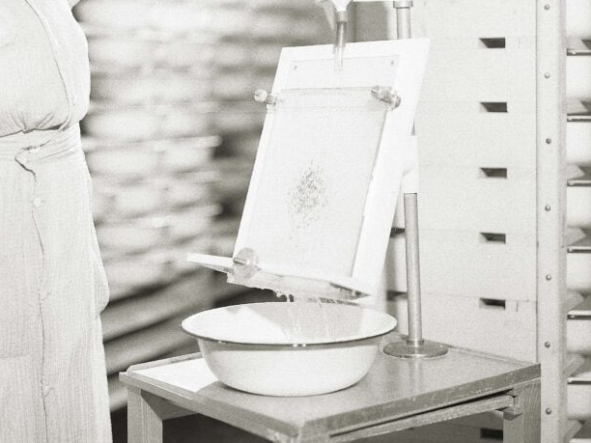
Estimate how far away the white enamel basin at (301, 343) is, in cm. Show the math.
Endpoints: (183, 330), (395, 319)
Physical size ≈ 34.3 cm
Size in pixels = sqrt((395 - 183)^2 + (330 - 319)^2) = 212 px
Focal length ≈ 1030 px
Distance = focal length * physical size / size in pixels = 1030 * 34.3 / 212 = 166.6 cm
